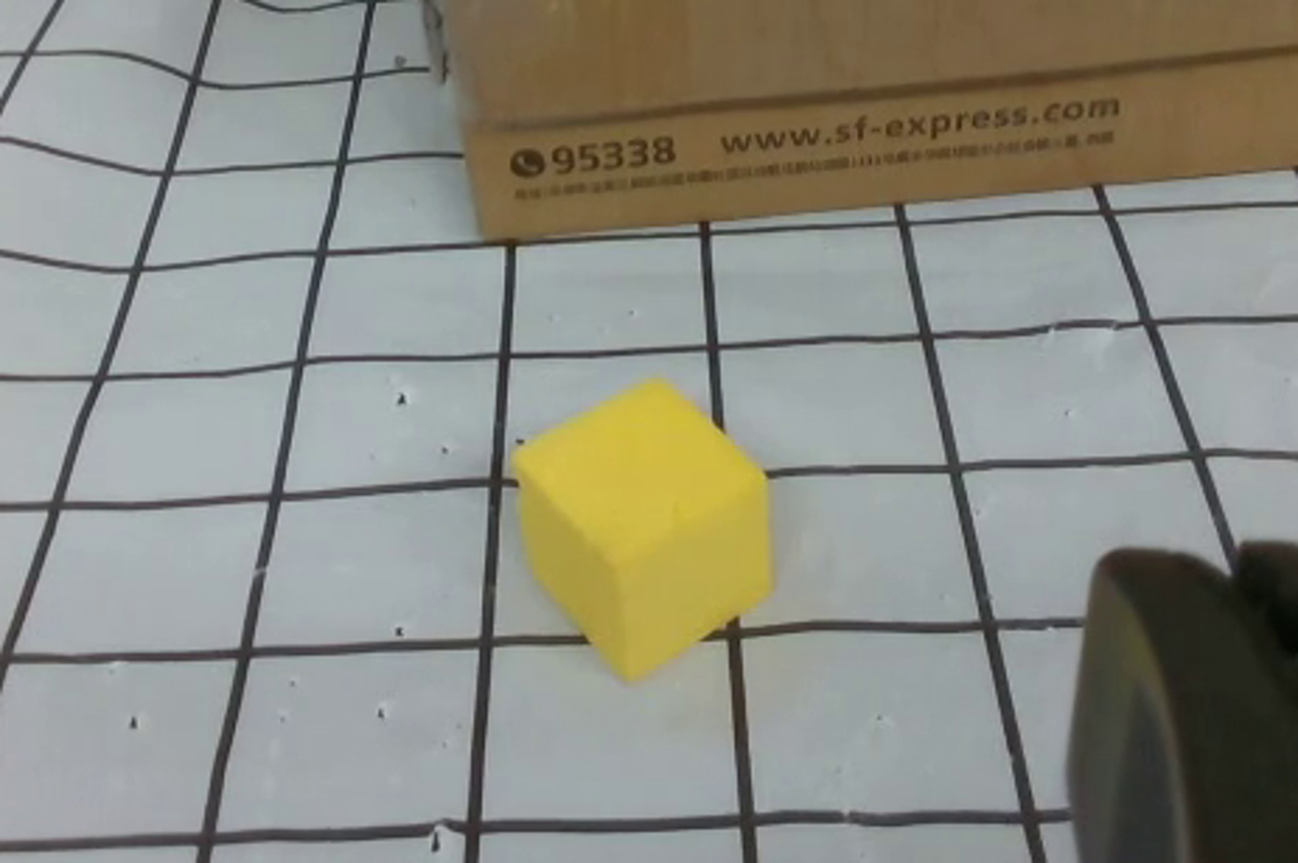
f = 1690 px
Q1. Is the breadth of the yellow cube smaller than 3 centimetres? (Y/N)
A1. N.

